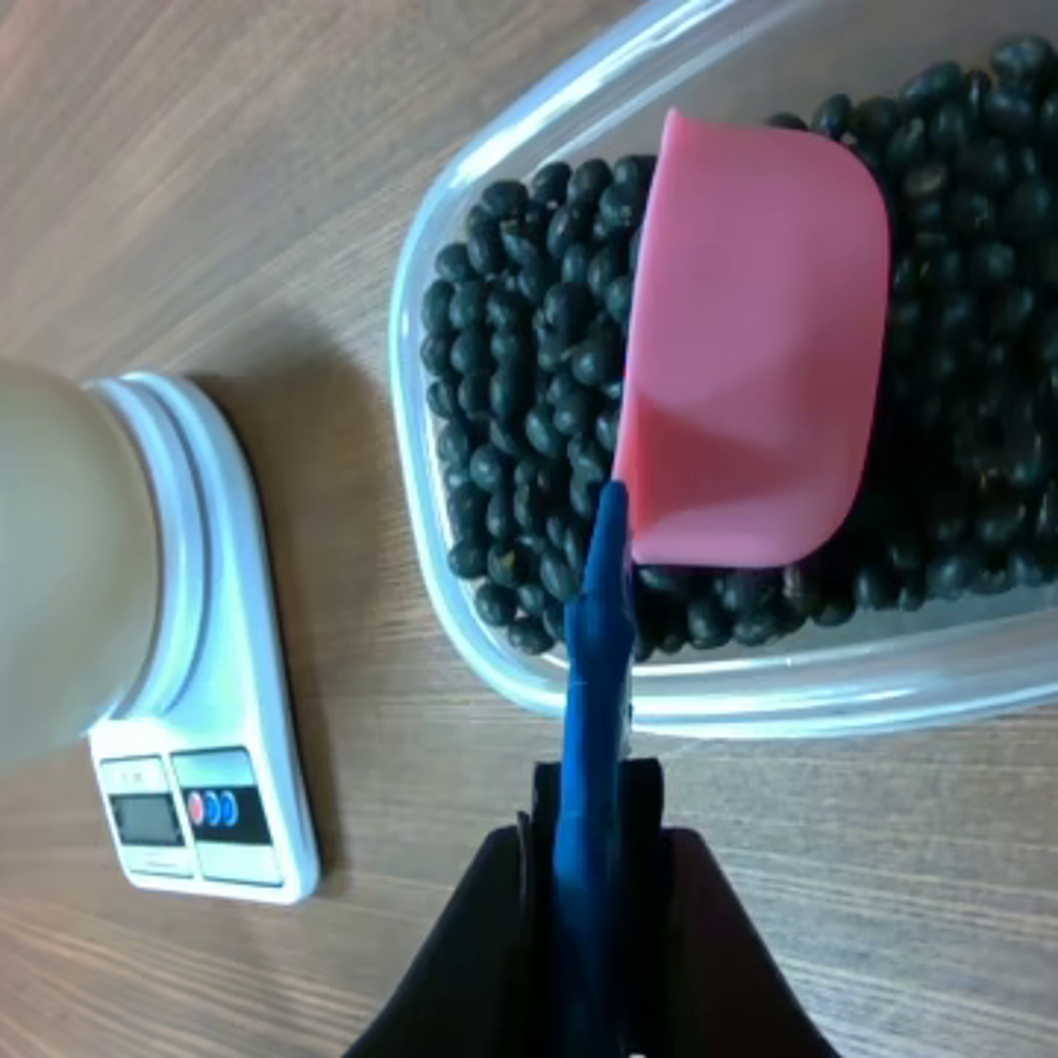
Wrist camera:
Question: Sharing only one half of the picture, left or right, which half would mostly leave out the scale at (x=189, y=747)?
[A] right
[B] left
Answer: A

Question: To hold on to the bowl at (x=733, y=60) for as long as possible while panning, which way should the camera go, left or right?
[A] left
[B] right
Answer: B

